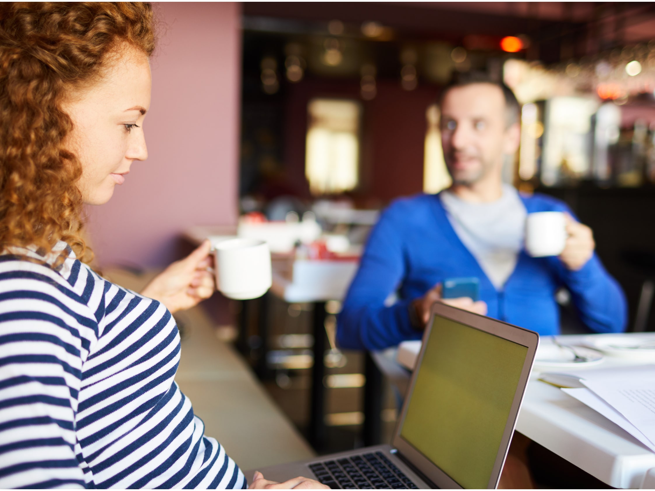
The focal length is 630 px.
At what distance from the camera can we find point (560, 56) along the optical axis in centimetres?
584

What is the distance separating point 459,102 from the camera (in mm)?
1734

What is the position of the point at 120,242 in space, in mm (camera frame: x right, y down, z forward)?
(-1391, -18, 4254)

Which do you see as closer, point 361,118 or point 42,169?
point 42,169

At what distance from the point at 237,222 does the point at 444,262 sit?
10.1ft

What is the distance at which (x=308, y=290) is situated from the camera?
2117mm

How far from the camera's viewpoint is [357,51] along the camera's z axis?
334 inches

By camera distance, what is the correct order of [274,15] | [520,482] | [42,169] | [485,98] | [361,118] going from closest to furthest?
[42,169] < [520,482] < [485,98] < [274,15] < [361,118]

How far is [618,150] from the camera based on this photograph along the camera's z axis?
17.2 ft

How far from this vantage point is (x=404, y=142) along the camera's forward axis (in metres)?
11.3

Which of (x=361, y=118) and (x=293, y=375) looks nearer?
(x=293, y=375)

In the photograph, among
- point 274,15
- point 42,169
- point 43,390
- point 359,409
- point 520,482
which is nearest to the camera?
point 43,390

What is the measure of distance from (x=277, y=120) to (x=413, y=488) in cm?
1064

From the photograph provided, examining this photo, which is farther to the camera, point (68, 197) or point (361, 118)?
point (361, 118)

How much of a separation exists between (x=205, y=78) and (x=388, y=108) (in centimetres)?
731

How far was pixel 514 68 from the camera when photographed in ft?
20.2

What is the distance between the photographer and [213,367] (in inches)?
83.4

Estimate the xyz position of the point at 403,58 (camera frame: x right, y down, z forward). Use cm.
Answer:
(107, -262, 879)

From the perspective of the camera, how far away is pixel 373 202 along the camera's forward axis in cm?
1053

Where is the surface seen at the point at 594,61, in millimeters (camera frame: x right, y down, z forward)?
(2050, -1415, 4811)

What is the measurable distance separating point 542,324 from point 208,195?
314 cm

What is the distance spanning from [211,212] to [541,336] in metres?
3.29

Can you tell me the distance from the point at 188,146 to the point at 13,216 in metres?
3.74
